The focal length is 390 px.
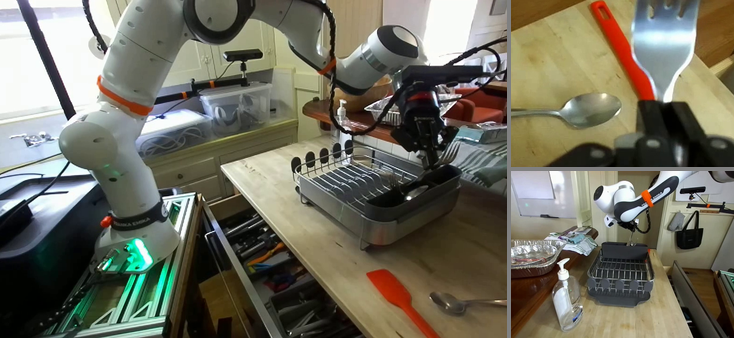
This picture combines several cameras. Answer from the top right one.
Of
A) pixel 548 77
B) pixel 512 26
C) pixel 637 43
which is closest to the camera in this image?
pixel 637 43

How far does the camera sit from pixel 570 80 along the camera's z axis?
0.46 metres

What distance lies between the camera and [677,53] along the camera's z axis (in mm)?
177

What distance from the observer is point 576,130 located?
0.42 metres

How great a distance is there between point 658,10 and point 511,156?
28.0 cm

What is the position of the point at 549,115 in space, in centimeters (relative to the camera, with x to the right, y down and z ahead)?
(-8.1, 3.5, 42.7)

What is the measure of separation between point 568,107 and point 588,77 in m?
0.05

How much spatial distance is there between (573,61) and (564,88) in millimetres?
39

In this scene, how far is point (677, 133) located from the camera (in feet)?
0.50

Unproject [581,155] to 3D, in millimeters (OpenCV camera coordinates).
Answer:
(-12, 22, 117)

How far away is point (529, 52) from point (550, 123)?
3.88 inches

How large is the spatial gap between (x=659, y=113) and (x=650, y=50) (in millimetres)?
33

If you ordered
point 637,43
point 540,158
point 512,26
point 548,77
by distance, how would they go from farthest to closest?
point 512,26, point 548,77, point 540,158, point 637,43

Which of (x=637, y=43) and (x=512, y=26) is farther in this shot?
(x=512, y=26)

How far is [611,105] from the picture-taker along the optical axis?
423 mm

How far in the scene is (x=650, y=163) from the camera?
0.379 ft

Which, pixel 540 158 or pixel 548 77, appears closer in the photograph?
pixel 540 158

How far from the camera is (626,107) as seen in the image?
17.69 inches

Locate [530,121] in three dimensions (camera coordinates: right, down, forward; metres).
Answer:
(-0.100, 0.041, 0.420)

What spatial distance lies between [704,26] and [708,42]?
0.298 ft

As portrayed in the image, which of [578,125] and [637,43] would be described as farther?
[578,125]

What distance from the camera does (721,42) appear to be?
176.7cm

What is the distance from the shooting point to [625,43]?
0.49m
